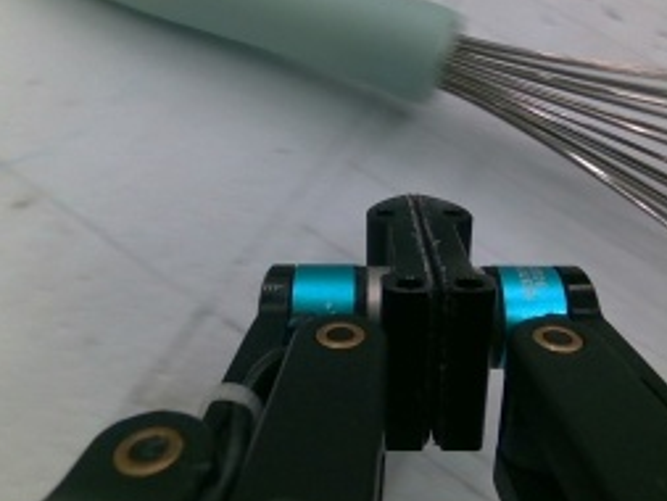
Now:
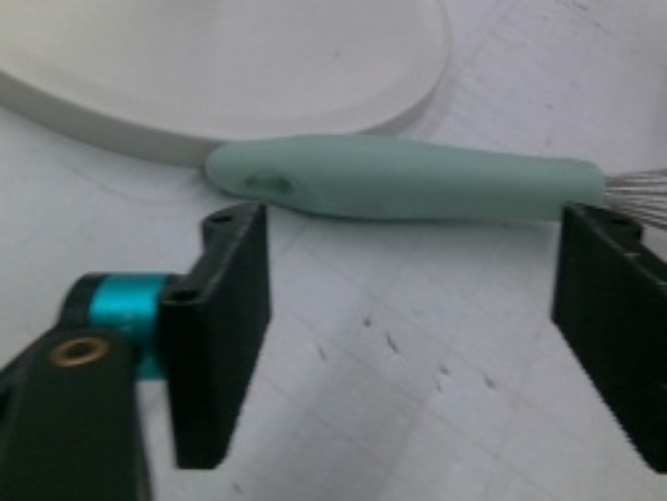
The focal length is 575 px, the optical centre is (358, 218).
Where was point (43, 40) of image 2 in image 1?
out of view
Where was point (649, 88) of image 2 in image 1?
out of view
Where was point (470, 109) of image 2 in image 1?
out of view
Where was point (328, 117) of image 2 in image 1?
out of view
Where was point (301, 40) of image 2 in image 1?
out of view
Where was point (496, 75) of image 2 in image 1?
out of view
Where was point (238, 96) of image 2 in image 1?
out of view
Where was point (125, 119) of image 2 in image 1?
out of view
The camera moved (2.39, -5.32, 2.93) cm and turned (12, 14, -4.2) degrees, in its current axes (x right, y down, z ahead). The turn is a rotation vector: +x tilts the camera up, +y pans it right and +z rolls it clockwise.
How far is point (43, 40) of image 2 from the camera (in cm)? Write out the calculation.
Match in image 1: out of view, so can't triangulate
Estimated depth ≈ 16.7 cm
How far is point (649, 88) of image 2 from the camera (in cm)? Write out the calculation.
Match in image 1: out of view, so can't triangulate
Estimated depth ≈ 31.1 cm
